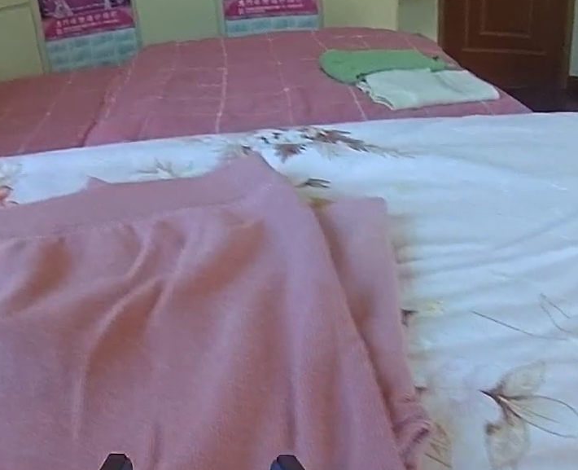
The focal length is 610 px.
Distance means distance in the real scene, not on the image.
- Quick check: how far is pixel (359, 387) from pixel (573, 239)?
- around 18.9 cm
- Which is nearer to us in this shot, pixel (15, 64) or pixel (573, 239)?
- pixel (573, 239)
- Estimate the distance between the camera and pixel (146, 52).
- around 183.2 cm
- In terms of distance to the camera, which is greater: pixel (102, 76) or pixel (443, 314)?
- pixel (102, 76)
- Pixel (483, 451) is how far from the camera?
- around 22.0 cm
- Depth reading at pixel (359, 387)?
- around 24.6 cm
- How far from pixel (146, 52) is pixel (102, 76)?
- around 15.9 cm
